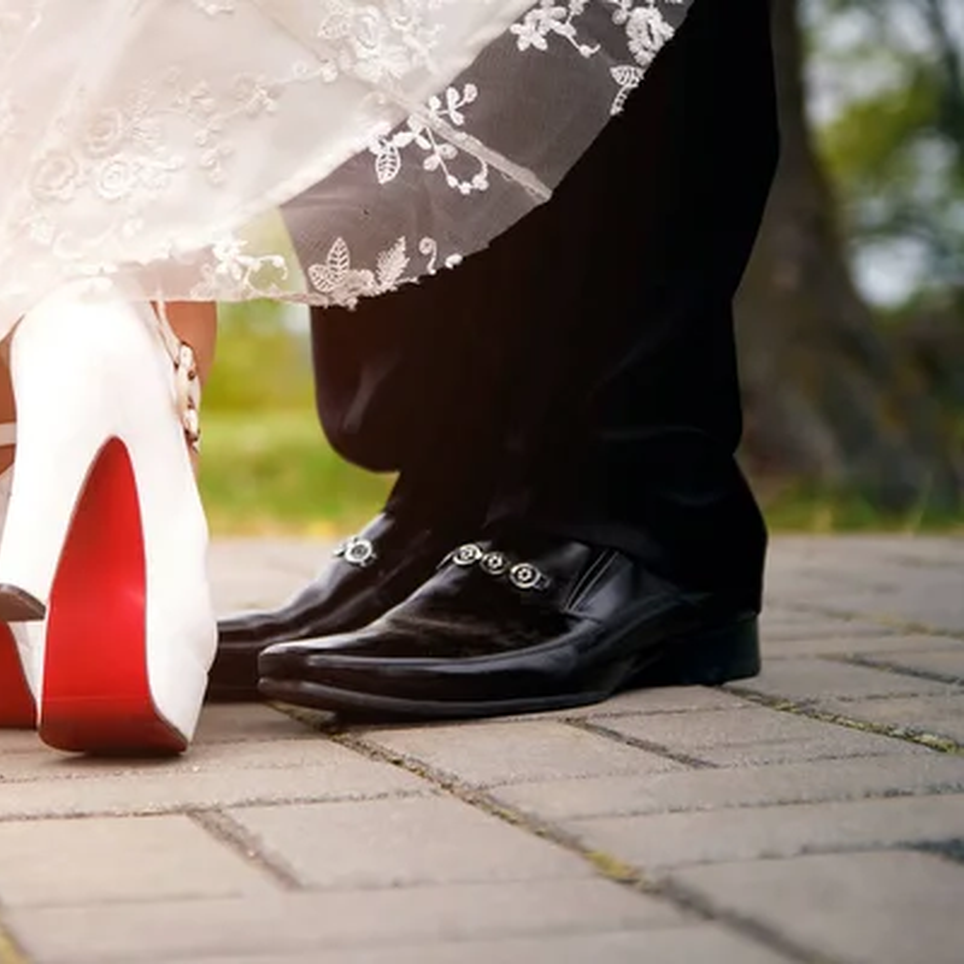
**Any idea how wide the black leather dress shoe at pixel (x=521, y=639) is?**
around 0.09 m

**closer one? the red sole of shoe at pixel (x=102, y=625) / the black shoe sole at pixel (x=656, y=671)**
the red sole of shoe

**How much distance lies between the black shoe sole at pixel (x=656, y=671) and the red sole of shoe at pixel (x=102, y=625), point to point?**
around 0.38 m

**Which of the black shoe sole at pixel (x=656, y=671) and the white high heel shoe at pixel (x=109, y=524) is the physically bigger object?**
the black shoe sole

